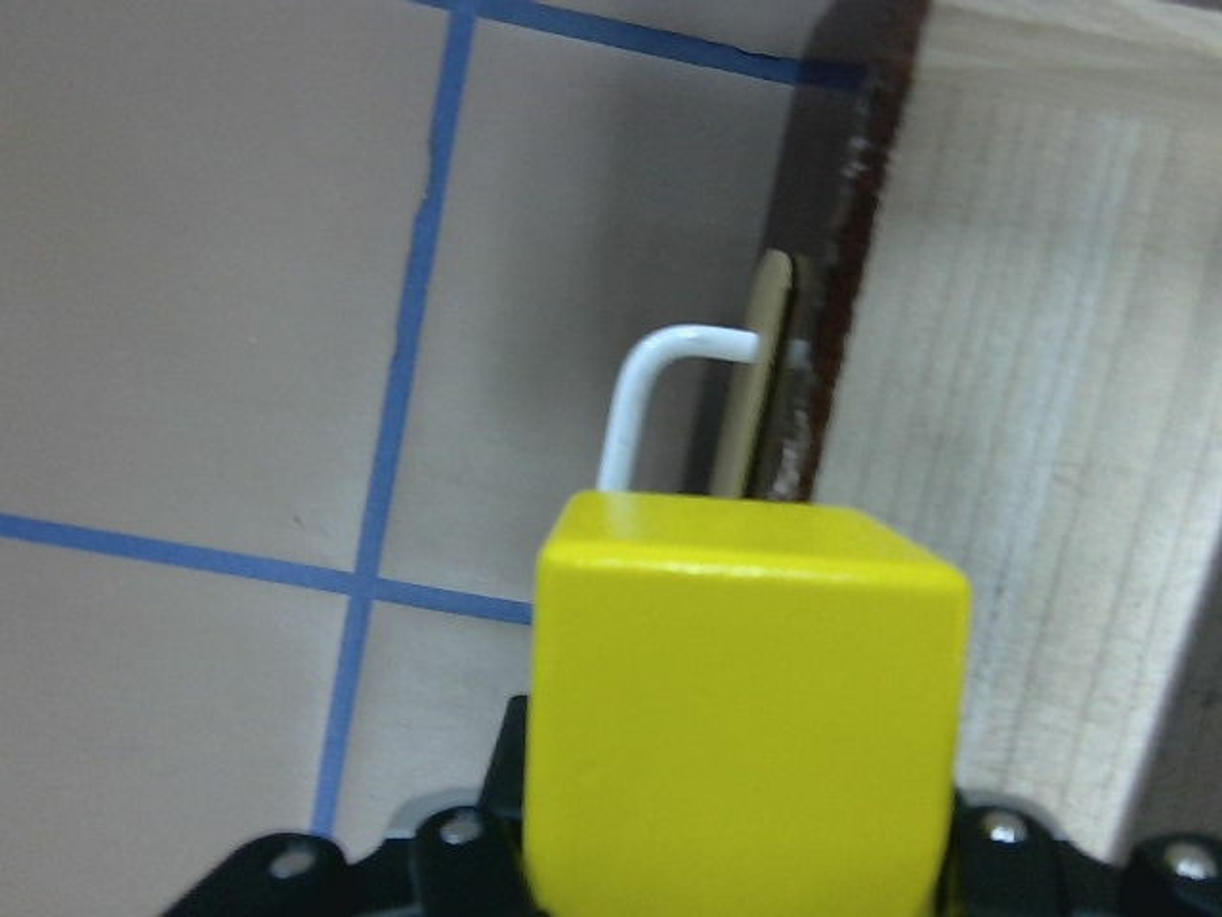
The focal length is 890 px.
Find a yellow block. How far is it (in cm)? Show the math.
Pixel: (745, 696)
Edges: (531, 700), (954, 726)
Size in the image = √((954 − 531)² + (726 − 700)²) = 424 px
Physical size ≈ 5.3 cm
Depth = focal length × physical size / size in the image = 890 × 5.3 / 424 = 11.1 cm
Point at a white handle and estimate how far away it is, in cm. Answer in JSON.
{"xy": [676, 342], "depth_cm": 21.1}
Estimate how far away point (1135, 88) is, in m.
0.23
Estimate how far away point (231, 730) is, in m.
0.39
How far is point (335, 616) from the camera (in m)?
0.38
